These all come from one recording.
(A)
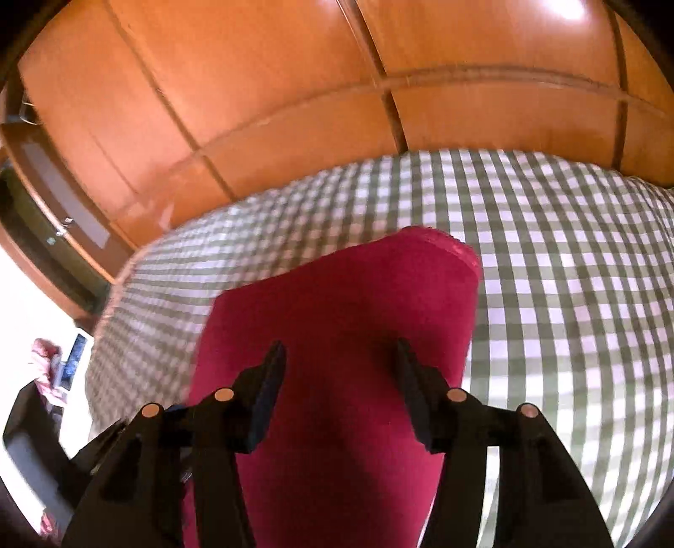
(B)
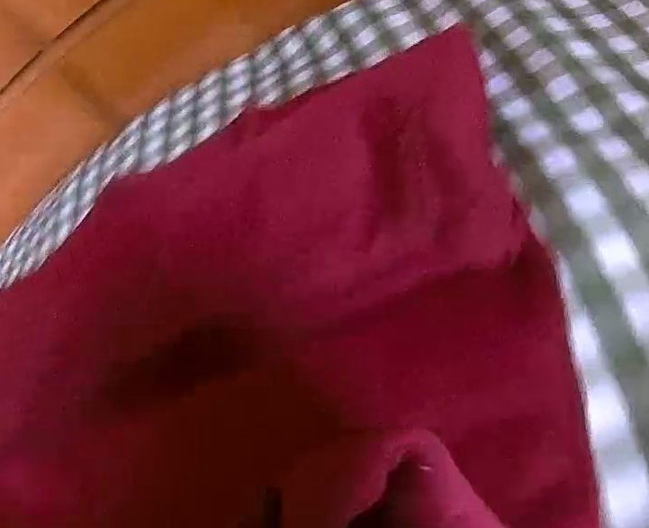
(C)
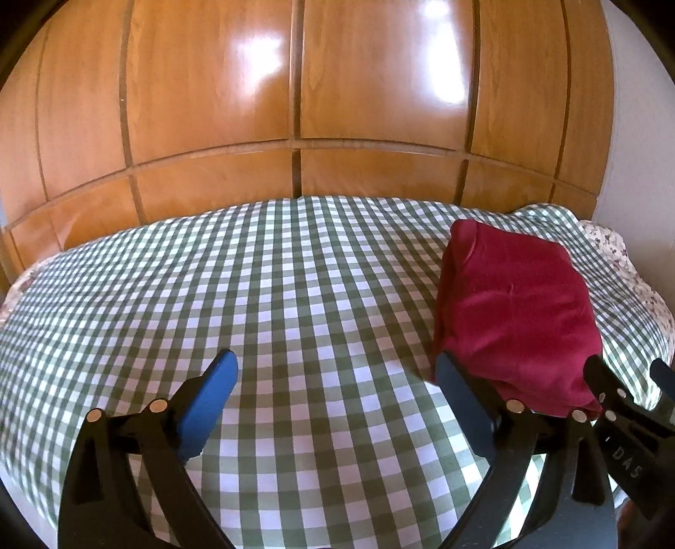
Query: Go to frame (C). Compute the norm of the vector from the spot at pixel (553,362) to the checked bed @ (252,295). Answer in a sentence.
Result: The distance is about 31.6 cm.
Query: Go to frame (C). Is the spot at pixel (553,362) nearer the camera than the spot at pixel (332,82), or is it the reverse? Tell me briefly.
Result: The spot at pixel (553,362), I think.
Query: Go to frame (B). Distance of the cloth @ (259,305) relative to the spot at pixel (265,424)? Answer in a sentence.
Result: That's roughly 5.6 cm.
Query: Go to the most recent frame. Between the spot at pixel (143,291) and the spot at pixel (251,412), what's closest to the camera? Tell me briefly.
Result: Going with the spot at pixel (251,412).
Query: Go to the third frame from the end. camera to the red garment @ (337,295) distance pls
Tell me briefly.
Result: Depth: 15.6 cm.
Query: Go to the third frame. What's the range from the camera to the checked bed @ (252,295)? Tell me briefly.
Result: Roughly 30.0 cm from the viewpoint.
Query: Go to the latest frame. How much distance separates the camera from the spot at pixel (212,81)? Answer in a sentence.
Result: I'd say 35.1 cm.
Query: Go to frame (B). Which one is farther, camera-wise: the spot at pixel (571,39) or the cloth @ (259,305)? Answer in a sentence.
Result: I'd go with the spot at pixel (571,39).
